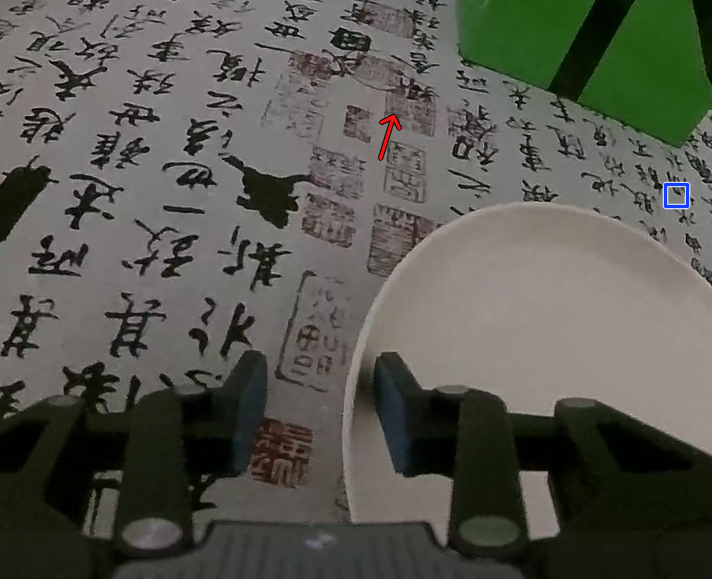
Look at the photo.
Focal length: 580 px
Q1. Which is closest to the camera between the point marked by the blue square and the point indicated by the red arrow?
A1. the point indicated by the red arrow

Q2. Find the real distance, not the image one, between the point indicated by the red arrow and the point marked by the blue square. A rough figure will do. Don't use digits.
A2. one hundred ninety-one millimetres

